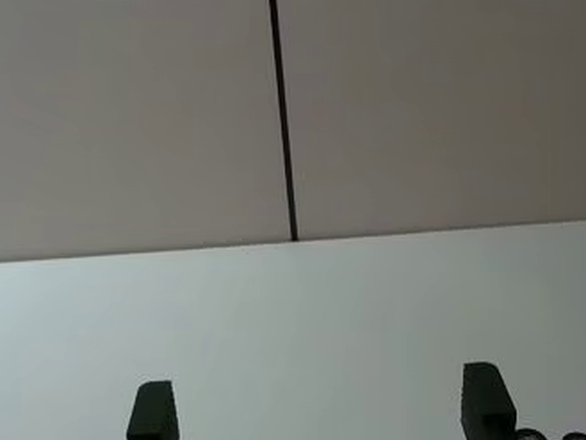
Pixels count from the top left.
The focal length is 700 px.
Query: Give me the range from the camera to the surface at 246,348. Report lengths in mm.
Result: 403 mm
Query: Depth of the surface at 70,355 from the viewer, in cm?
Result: 40.9 cm
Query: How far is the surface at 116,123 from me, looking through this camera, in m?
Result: 0.423 m
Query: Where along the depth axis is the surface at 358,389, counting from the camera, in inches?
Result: 14.9 in
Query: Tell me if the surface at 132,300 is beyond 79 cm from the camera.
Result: nope
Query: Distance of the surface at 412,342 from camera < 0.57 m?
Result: yep
